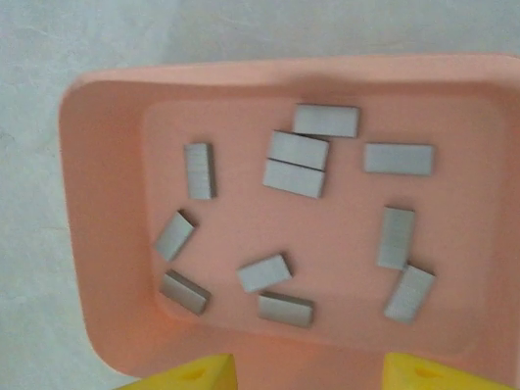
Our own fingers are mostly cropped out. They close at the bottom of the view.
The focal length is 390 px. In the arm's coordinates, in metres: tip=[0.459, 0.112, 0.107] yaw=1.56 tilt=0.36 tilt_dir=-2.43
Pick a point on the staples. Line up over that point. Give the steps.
Staples: pixel (294, 178)
Spot straight below the gripper: (352, 268)
Error right in the image ≈ -0.024 m
Error up in the image ≈ 0.042 m
Image right, in the arm's axes = (cos(yaw), sin(yaw)) = (cos(1.56), sin(1.56)) = (0.011, 1.000)
Image up, in the arm's axes = (-sin(yaw), cos(yaw)) = (-1.000, 0.011)
Move = error right × image right + error up × image up = -0.024 × (0.011, 1.000) + 0.042 × (-1.000, 0.011) = (-0.042, -0.024) m
Goal = tip + move = (0.459, 0.112) + (-0.042, -0.024) = (0.417, 0.088) m
Length of the move = √((-0.042)² + (-0.024)²) = 0.048 m
Lined up to begin with (within 0.02 m)? 0.048 ≥ 0.02, so no
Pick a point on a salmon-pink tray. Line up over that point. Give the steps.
Salmon-pink tray: pixel (100, 236)
Spot straight below the gripper: (352, 268)
Error right in the image ≈ -0.110 m
Error up in the image ≈ 0.018 m
Image right, in the arm's axes = (cos(yaw), sin(yaw)) = (cos(1.56), sin(1.56)) = (0.011, 1.000)
Image up, in the arm's axes = (-sin(yaw), cos(yaw)) = (-1.000, 0.011)
Move = error right × image right + error up × image up = -0.110 × (0.011, 1.000) + 0.018 × (-1.000, 0.011) = (-0.019, -0.110) m
Goal = tip + move = (0.459, 0.112) + (-0.019, -0.110) = (0.440, 0.002) m
Length of the move = √((-0.019)² + (-0.110)²) = 0.112 m
Lined up to begin with (within 0.02 m)? 0.112 ≥ 0.02, so no
